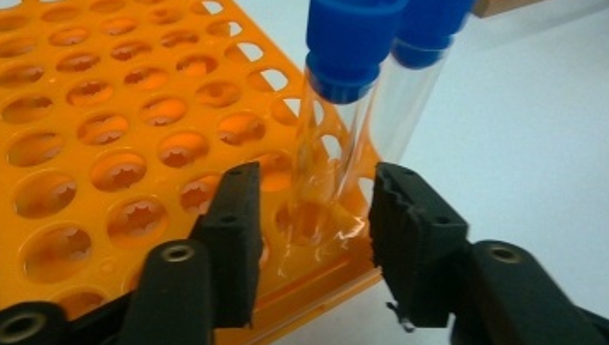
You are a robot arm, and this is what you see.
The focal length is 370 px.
> Find the real distance, not the image one, between the surface at (197, 282) and the surface at (21, 142).
11 centimeters
> Identify whichever of the surface at (197, 282) and the surface at (21, 142) lies farther from the camera.
the surface at (21, 142)
> If I'm looking through this camera, how far away is the surface at (439, 79)?
26 centimeters
> How much distance lies between the surface at (420, 277) and the surface at (164, 270), point to point?
5 centimeters
> Compare the surface at (420, 277) with the surface at (75, 93): which one is closer to the camera?
the surface at (420, 277)
